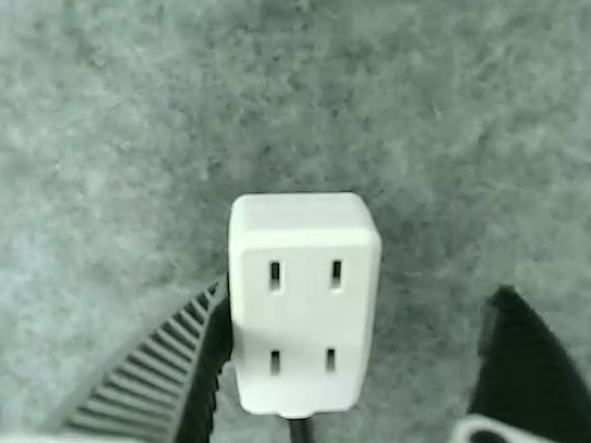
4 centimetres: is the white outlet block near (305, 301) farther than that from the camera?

Yep

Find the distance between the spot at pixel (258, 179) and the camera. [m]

It's 0.102 metres away.

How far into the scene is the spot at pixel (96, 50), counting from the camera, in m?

It's 0.093 metres away.

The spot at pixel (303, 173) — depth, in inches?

Somewhere near 4.0 inches.

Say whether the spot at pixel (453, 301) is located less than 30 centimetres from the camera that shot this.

Yep

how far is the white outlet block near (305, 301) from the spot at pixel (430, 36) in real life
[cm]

5.6 centimetres

